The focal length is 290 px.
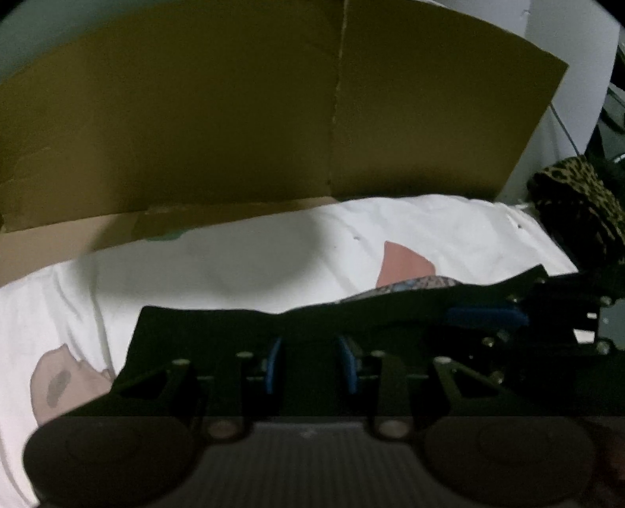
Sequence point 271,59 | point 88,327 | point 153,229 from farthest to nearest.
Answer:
point 153,229, point 271,59, point 88,327

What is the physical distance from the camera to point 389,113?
0.759ft

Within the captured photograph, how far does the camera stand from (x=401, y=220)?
264 millimetres

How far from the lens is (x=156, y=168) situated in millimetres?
265

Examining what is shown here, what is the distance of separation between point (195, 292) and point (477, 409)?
0.19 meters

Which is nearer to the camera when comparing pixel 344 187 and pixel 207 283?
pixel 207 283

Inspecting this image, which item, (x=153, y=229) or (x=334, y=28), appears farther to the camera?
(x=153, y=229)

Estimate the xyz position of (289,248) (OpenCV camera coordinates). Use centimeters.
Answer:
(-1.8, -0.4, 23.2)

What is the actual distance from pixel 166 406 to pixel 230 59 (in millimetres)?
248

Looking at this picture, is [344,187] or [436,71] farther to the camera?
[344,187]

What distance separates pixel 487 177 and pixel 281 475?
333 millimetres

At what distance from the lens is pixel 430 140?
0.25m

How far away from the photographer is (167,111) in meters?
0.23

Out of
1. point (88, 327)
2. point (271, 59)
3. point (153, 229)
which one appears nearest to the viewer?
point (88, 327)

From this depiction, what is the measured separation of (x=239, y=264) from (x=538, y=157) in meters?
0.36

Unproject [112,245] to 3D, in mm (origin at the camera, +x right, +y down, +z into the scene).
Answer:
(-206, -11, 251)

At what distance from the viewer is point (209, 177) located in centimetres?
27.9

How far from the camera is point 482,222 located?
9.83 inches

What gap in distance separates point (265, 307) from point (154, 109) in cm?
21.1

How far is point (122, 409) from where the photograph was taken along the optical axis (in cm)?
5.6

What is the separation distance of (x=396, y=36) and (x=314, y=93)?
0.09 meters

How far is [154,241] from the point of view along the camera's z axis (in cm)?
23.6

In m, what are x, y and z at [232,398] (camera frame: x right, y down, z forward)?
(-0.021, 0.038, 0.069)
